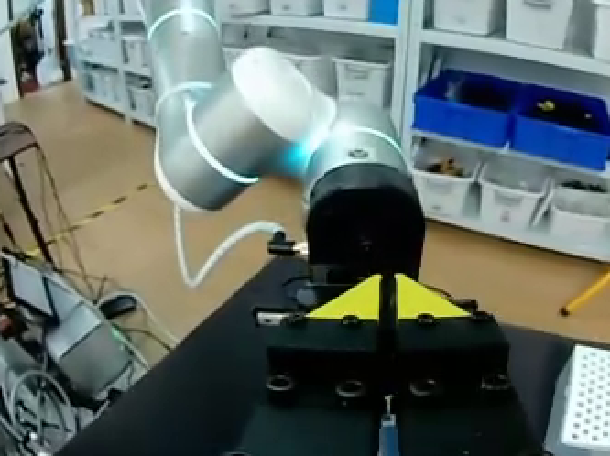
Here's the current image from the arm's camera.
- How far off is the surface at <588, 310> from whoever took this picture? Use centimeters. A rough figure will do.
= 130
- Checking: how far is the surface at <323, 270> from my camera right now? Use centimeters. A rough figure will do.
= 23
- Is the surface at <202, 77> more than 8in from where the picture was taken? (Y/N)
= Y
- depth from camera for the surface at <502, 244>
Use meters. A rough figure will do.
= 1.72
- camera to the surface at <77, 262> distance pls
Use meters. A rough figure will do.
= 1.72
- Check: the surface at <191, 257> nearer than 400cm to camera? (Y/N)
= Y
